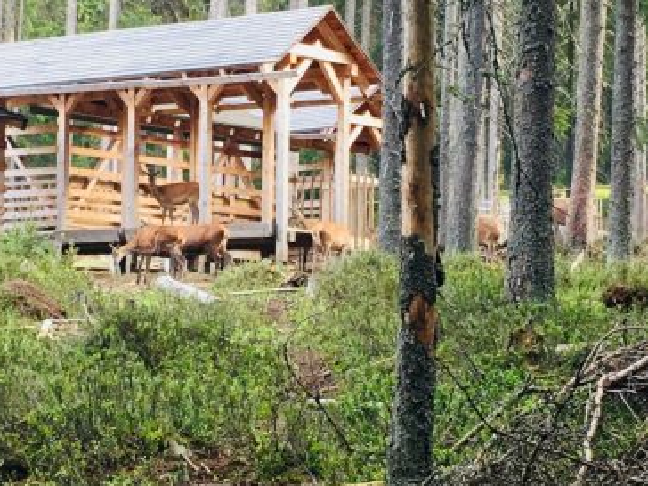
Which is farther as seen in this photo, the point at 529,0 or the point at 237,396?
the point at 529,0

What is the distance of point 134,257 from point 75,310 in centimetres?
952

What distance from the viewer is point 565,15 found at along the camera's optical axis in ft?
104

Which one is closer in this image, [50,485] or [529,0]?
[50,485]

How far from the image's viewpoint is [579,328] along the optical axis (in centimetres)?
1239

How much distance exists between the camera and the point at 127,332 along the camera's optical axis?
1287 cm

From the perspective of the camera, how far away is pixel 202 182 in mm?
25917

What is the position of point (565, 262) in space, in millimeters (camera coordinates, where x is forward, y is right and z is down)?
(19724, 3430, 280)

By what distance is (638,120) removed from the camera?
24396 mm

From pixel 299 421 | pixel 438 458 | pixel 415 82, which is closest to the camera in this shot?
pixel 415 82

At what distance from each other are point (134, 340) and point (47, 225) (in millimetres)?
16559

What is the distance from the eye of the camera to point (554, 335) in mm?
12056

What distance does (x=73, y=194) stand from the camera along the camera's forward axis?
1131 inches

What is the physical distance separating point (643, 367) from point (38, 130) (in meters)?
23.5

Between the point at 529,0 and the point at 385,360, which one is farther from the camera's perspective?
the point at 529,0

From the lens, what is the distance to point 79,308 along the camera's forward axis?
661 inches

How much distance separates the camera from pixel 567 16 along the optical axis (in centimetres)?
3302

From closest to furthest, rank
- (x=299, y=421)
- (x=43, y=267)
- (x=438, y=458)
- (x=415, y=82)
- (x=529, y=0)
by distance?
(x=415, y=82) → (x=438, y=458) → (x=299, y=421) → (x=529, y=0) → (x=43, y=267)

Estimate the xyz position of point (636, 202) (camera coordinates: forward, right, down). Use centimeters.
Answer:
(3864, 868, -113)

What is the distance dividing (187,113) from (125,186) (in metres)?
4.26

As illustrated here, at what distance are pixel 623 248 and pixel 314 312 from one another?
6.75 meters

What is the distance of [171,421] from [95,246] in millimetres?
18941

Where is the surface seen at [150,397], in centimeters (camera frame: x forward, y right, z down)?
(1039, -132, 118)
